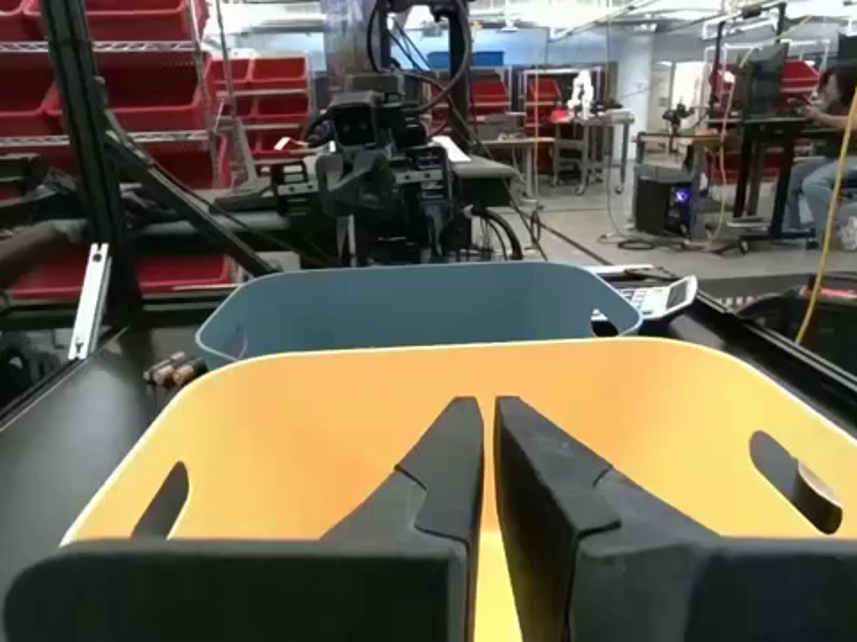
**how far in front of the tool tip is the blue bin at pixel (309, 311), along the approach
I need it in centimeters.**
Around 37.1 centimeters forward.

**Where does the blue bin at pixel (309, 311) sit, left or right, with respect to the gripper?**
Looks like left.

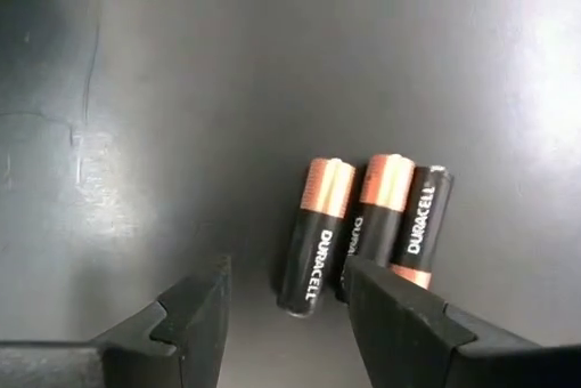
**how far in front of the tool tip is the dark battery at pixel (313, 244), along the approach
I need it in centimeters.**
Around 1.0 centimeters forward.

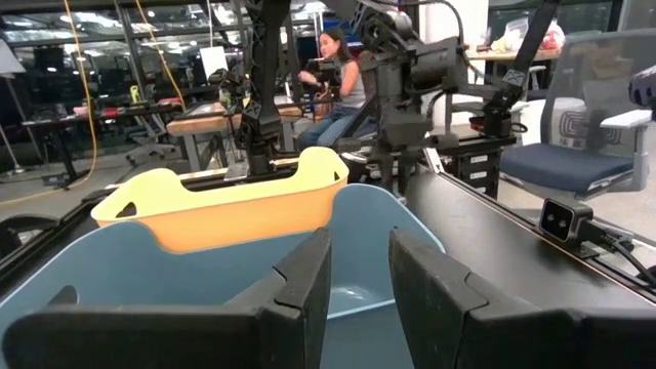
**how far in front of the tool tip is the blue bin at pixel (119, 271), along the approach
I need it in centimeters.**
Around 16.3 centimeters forward.

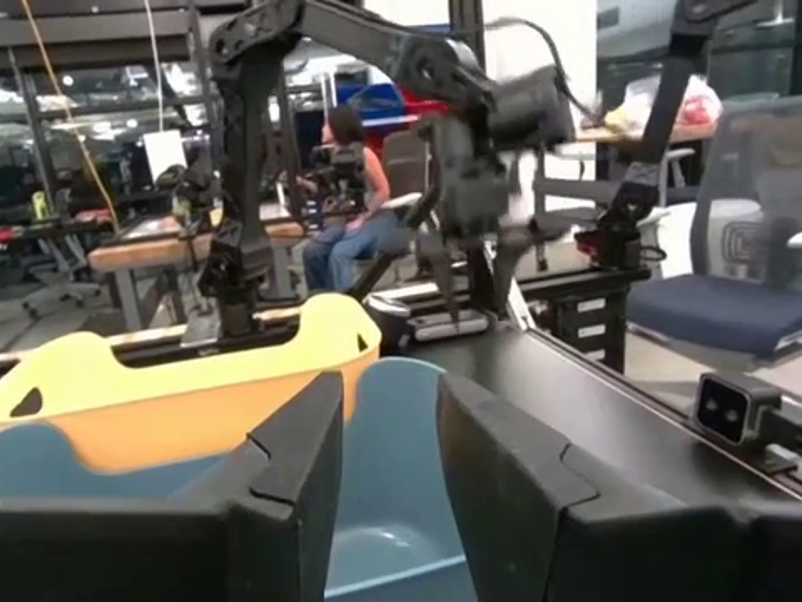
**how far in front of the tool tip is the blue bin at pixel (398, 552), along the approach
I need it in centimeters.**
Around 17.9 centimeters forward.

